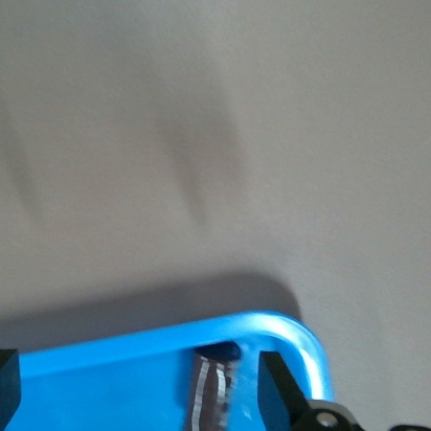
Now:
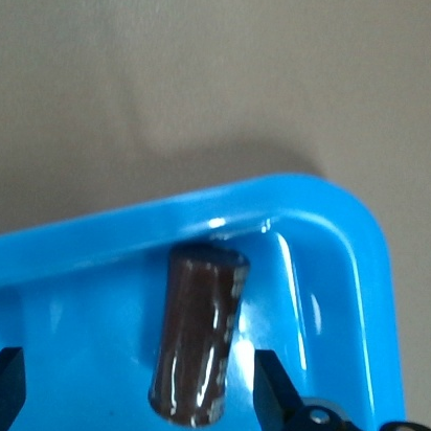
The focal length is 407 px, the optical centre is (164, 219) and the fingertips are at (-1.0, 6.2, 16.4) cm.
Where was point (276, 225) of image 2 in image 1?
[259, 338]
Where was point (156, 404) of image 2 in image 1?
out of view
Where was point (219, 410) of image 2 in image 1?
out of view
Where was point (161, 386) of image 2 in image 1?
[186, 425]
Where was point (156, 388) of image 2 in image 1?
[184, 426]
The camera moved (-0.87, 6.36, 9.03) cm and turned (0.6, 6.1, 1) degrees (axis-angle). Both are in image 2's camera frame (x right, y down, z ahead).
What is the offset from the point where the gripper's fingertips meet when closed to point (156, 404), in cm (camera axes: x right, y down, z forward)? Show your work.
Match in image 1: out of view, so can't triangulate
Depth ≈ 14.7 cm
Right of the camera = (x - centre x) * depth / focal length = (156 - 164) * 14.7 / 407 = -0.3 cm
Down from the camera = (y - centre y) * depth / focal length = (404 - 219) * 14.7 / 407 = 6.7 cm
Offset = (right, down, depth) - fingertips = (-0.3, 6.7, 14.7) - (-1.0, 6.2, 16.4) = (0.7, 0.5, -1.7) cm
Would the fingertips close on that exact spot? yes
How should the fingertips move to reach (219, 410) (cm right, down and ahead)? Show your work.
Match in image 1: out of view, so can't triangulate
Depth ≈ 14.6 cm
Right of the camera = (x - centre x) * depth / focal length = (219 - 164) * 14.6 / 407 = 2.0 cm
Down from the camera = (y - centre y) * depth / focal length = (410 - 219) * 14.6 / 407 = 6.9 cm
Offset = (right, down, depth) - fingertips = (2.0, 6.9, 14.6) - (-1.0, 6.2, 16.4) = (3.0, 0.7, -1.8) cm
Would the fingertips close on that exact spot? maybe
